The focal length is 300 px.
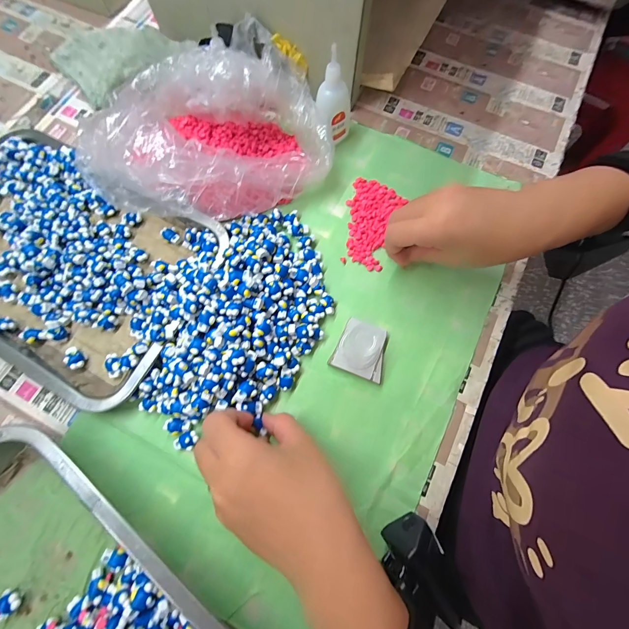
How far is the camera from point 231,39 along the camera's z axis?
34.3 cm

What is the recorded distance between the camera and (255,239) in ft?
0.940

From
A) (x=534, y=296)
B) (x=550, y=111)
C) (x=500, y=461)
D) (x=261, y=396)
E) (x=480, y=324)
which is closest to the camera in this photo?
(x=500, y=461)

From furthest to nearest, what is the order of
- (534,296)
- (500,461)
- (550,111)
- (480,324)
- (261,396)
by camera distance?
(534,296)
(550,111)
(480,324)
(261,396)
(500,461)

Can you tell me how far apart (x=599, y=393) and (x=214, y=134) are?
1.322 ft

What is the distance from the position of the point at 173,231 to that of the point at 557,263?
1.249 feet

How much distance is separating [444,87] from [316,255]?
0.294 meters

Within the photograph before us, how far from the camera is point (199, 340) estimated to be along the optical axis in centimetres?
25.6

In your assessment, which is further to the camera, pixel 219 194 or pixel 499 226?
pixel 219 194

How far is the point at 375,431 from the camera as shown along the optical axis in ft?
0.859

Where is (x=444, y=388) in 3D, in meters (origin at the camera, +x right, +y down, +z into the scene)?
(0.120, 0.069, 0.274)

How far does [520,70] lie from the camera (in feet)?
1.255

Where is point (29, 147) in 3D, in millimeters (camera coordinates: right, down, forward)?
(-316, -185, 328)

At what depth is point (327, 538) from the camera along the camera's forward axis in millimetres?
164

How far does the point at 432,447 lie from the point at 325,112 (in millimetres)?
357

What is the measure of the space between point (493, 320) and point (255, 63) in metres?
0.345

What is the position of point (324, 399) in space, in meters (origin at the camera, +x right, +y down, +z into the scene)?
(0.009, 0.079, 0.272)

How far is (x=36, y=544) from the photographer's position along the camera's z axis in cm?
24.0

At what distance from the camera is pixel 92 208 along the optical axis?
1.071 ft

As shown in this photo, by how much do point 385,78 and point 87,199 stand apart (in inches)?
14.64

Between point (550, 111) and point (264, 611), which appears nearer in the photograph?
point (264, 611)

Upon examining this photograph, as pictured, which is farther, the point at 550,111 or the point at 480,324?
the point at 550,111

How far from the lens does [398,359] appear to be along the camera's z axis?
0.283m
